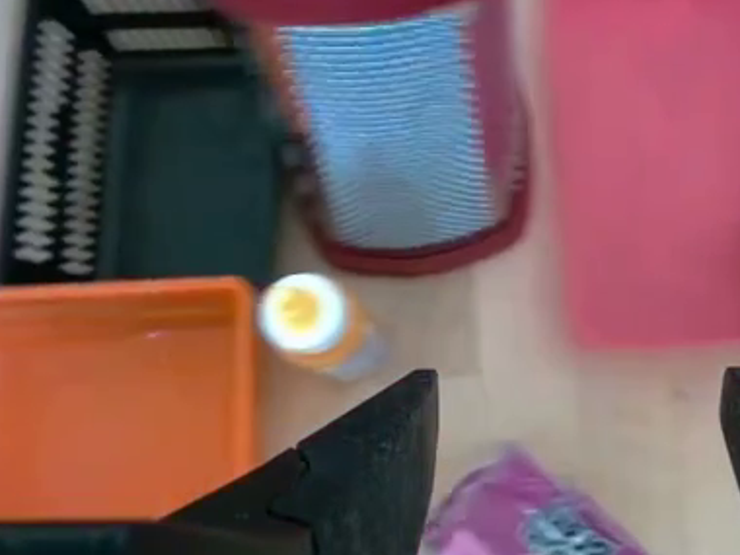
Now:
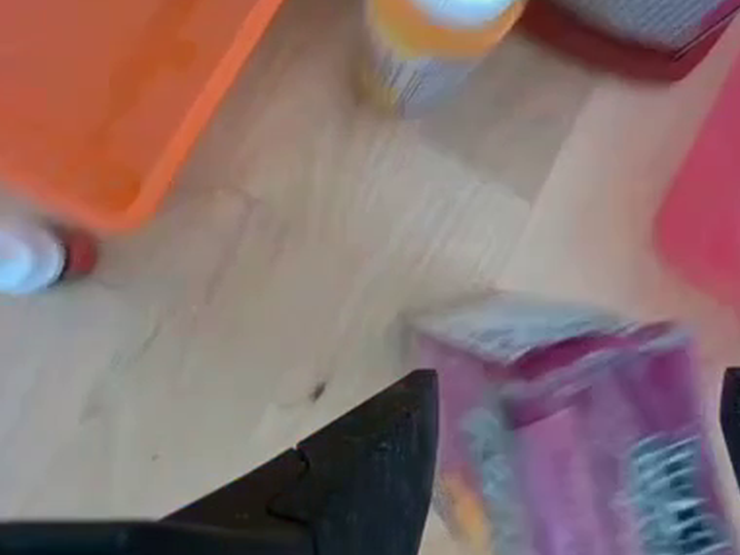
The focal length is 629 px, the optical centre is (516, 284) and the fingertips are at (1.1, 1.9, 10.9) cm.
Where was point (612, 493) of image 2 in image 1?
out of view
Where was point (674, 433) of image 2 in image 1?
[548, 505]
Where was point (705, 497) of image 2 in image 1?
[590, 529]
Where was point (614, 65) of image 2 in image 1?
[471, 257]
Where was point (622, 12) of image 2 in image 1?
[444, 233]
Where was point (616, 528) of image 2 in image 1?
out of view
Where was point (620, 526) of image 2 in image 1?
out of view
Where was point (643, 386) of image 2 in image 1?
[513, 483]
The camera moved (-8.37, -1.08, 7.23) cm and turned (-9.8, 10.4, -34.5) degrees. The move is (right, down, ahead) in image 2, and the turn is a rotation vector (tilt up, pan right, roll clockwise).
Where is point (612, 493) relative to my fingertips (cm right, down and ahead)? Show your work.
Match in image 1: out of view, so can't triangulate
Depth ~ 11.8 cm
Right of the camera = (x - centre x) * depth / focal length = (612 - 516) * 11.8 / 629 = 1.8 cm
Down from the camera = (y - centre y) * depth / focal length = (493 - 284) * 11.8 / 629 = 3.9 cm
Offset = (right, down, depth) - fingertips = (1.8, 3.9, 11.8) - (1.1, 1.9, 10.9) = (0.7, 2.0, 0.9) cm
Between the fingers? no
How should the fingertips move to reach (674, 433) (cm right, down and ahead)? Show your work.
Match in image 1: (548, 505)
Lens distortion: small
Corrected for the turn = (548, 505) rotated by (9.8, -10.4, 34.5) degrees = (343, 346)
Shift in x = 343 - 674 = -331 px
Pixels from centre = 343 - 516 = -173 px
Depth = (focal length * move right - pixels from centre * move ahead) / shift = (629 * (-8.37) - (-173) * 7.23) / (-331) = (-5264.73 - (-1250.79)) / (-331) = -4013.94 / (-331) = 12.1 cm
Right of the camera = (x - centre x) * depth / focal length = (674 - 516) * 12.1 / 629 = 3.0 cm
Down from the camera = (y - centre y) * depth / focal length = (433 - 284) * 12.1 / 629 = 2.9 cm
Offset = (right, down, depth) - fingertips = (3.0, 2.9, 12.1) - (1.1, 1.9, 10.9) = (1.9, 1.0, 1.2) cm
Between the fingers? maybe
